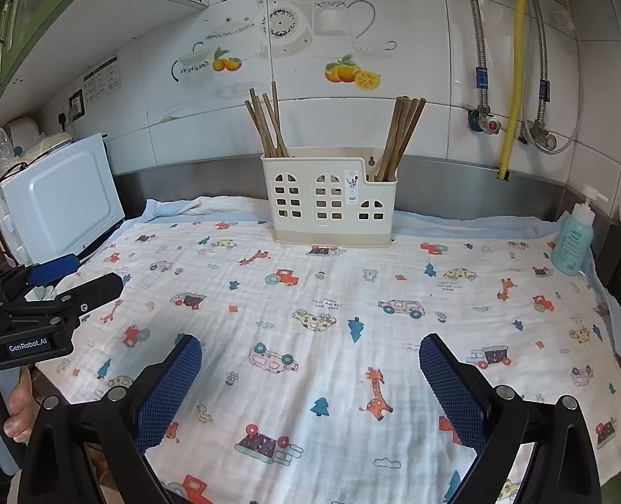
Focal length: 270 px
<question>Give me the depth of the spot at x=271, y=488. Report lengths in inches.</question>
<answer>5.7 inches</answer>
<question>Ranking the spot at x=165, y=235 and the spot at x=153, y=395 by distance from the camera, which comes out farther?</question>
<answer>the spot at x=165, y=235</answer>
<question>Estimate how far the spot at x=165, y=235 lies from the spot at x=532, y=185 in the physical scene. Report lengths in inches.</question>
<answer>30.3 inches</answer>
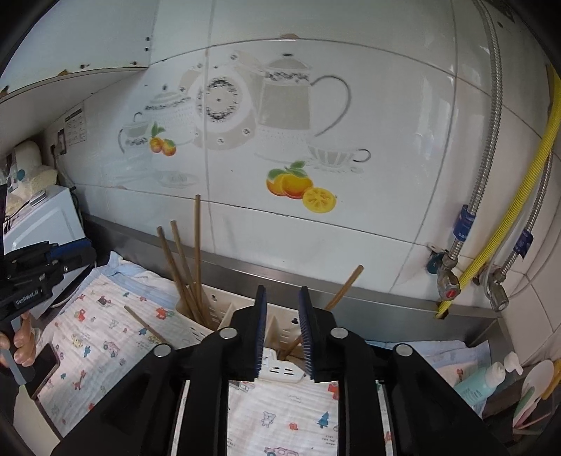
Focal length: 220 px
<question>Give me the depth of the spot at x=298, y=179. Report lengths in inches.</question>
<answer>11.1 inches</answer>
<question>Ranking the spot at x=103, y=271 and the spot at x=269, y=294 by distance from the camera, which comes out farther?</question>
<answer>the spot at x=103, y=271</answer>
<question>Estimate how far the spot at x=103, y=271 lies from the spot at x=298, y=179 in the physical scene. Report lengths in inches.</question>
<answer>22.6 inches</answer>
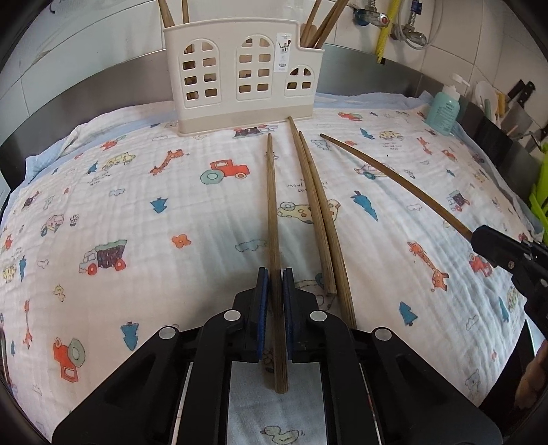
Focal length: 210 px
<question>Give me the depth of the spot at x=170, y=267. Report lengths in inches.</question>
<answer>5.0 inches</answer>
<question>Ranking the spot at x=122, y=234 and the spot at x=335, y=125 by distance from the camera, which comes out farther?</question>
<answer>the spot at x=335, y=125</answer>
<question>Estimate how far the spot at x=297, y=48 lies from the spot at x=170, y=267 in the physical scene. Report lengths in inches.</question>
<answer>10.2 inches</answer>
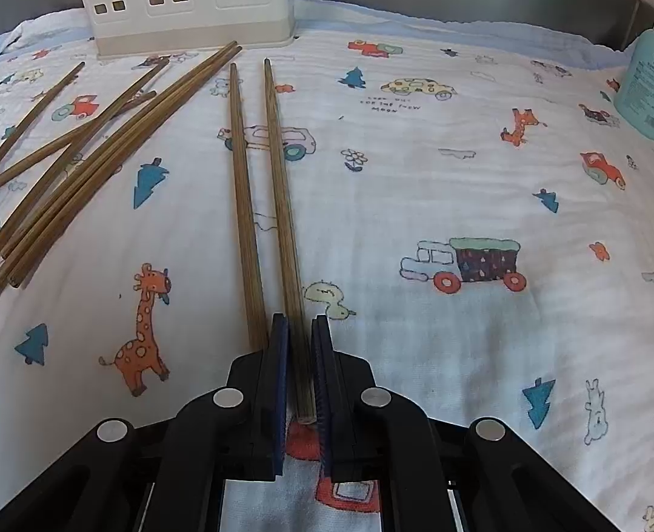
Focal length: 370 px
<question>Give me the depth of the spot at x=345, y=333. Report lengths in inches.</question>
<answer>5.2 inches</answer>
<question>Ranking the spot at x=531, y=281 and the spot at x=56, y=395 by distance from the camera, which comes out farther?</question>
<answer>the spot at x=531, y=281</answer>
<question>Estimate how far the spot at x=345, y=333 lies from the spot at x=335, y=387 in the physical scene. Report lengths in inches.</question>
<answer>1.7 inches</answer>
